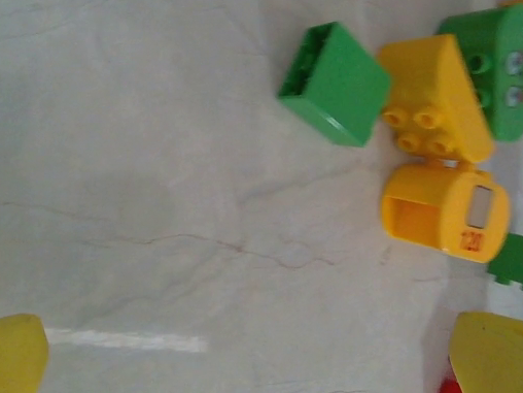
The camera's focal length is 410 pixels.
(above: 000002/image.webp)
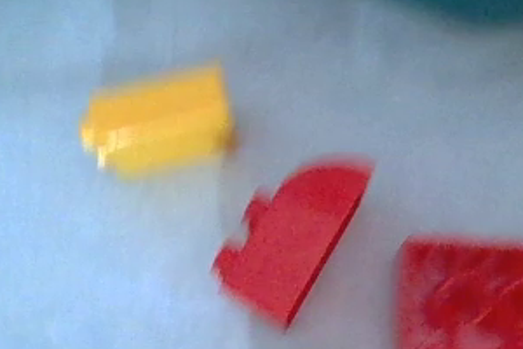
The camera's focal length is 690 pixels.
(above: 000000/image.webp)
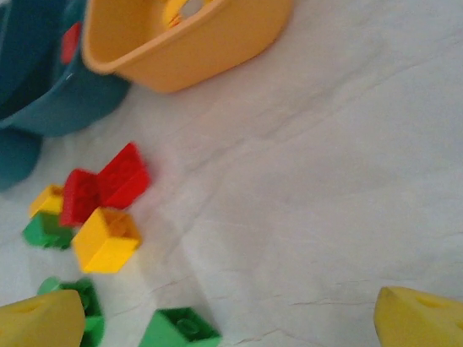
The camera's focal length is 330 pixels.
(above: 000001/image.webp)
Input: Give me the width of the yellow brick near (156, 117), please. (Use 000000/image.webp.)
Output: Somewhere near 4.3 cm.
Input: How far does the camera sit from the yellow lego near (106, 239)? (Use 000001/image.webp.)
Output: The depth is 23.6 cm.
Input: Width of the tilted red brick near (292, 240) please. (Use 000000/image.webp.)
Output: 2.5 cm wide.
